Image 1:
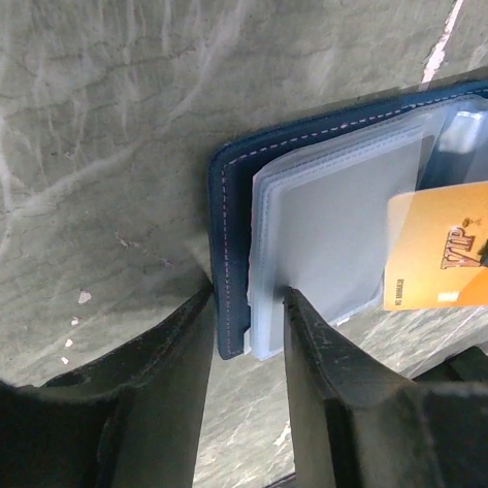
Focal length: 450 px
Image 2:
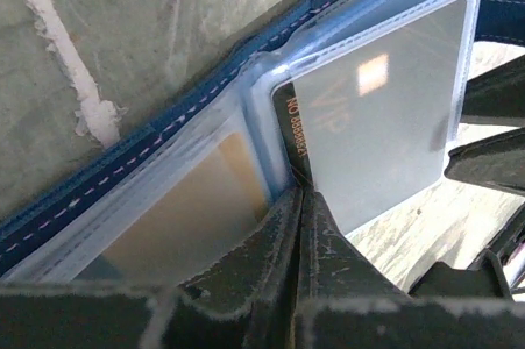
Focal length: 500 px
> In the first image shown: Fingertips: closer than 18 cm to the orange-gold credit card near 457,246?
Yes.
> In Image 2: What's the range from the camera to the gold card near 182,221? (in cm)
11 cm.
